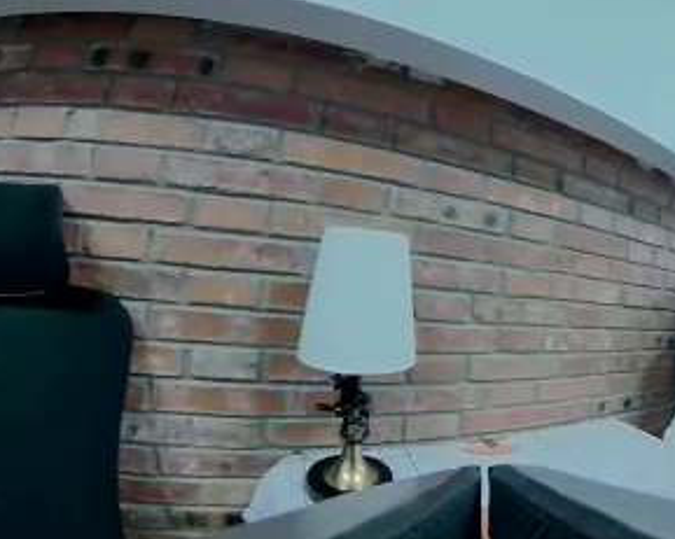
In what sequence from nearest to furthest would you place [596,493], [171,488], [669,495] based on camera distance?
[596,493] → [669,495] → [171,488]

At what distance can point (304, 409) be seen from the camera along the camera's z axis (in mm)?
609

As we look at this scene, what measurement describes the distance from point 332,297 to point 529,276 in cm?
43.5

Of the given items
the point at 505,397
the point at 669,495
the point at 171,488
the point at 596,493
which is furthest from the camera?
the point at 505,397

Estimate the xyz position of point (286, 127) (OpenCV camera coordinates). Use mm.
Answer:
(-92, -231, 594)

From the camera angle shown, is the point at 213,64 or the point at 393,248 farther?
the point at 213,64

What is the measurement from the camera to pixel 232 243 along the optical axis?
0.59m

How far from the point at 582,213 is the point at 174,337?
83.2 centimetres

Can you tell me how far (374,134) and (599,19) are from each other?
1.669 feet

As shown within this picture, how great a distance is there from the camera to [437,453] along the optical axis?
1.950 feet

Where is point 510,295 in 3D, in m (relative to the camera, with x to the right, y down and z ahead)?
(0.336, 0.049, 0.639)

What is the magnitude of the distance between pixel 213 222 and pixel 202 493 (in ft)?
1.52

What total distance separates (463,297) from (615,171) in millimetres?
513

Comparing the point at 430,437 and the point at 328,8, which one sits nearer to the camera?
the point at 328,8

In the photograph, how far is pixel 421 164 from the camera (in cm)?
61.5

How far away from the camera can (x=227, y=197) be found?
23.26 inches

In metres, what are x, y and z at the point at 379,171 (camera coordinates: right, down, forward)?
(0.066, -0.169, 0.609)

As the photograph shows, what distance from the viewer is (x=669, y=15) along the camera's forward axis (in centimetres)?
50.7

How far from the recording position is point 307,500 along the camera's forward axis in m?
0.47

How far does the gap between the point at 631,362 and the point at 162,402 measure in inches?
41.30

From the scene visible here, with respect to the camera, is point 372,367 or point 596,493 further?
point 372,367

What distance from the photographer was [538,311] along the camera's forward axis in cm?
64.7

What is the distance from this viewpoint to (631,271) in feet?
2.19
